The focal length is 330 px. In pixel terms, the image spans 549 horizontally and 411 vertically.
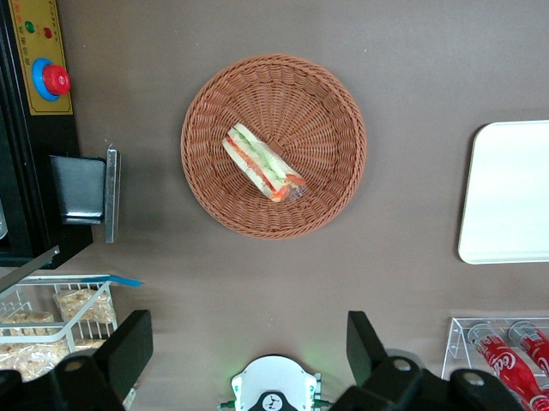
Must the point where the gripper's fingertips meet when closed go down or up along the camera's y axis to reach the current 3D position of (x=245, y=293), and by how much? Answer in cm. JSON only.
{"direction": "down", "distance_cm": 11.7}

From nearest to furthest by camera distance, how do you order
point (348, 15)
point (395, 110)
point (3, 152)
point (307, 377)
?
point (3, 152) < point (348, 15) < point (395, 110) < point (307, 377)

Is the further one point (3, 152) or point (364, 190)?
point (364, 190)

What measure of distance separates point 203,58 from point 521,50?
50.3 cm

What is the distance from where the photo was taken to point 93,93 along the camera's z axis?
55.3cm

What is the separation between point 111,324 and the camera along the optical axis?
67.7 centimetres

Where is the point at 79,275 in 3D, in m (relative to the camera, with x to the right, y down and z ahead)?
(-0.395, 0.131, 0.662)

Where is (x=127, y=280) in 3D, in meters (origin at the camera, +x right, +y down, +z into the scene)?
(-0.298, 0.141, 0.660)

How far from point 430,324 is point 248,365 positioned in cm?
39.8

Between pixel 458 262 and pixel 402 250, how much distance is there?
115 mm

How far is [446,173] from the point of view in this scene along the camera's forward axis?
58.8 cm

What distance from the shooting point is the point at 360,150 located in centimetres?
52.1

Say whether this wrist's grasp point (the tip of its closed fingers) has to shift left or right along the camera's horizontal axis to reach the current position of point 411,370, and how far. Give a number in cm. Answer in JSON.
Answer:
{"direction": "right", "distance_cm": 5.4}

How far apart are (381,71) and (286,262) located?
0.378 m

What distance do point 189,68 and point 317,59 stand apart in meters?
0.209

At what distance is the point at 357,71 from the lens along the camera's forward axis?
1.758 feet

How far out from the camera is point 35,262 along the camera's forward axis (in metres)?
0.449

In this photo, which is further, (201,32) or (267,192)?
(201,32)

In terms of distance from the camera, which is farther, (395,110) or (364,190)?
(364,190)

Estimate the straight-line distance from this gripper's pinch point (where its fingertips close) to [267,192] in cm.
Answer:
32.2

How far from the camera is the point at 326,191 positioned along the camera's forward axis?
0.578 meters

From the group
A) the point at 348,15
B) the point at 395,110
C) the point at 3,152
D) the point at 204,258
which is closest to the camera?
the point at 3,152

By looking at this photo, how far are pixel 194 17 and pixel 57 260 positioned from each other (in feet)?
1.435

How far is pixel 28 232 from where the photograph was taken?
0.453 metres

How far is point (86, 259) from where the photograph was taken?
65.5 centimetres

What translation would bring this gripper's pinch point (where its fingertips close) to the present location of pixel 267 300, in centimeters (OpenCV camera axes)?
(-0.8, 13.2, 51.7)

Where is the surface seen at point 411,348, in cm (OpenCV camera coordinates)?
(29.0, 29.8, 71.3)
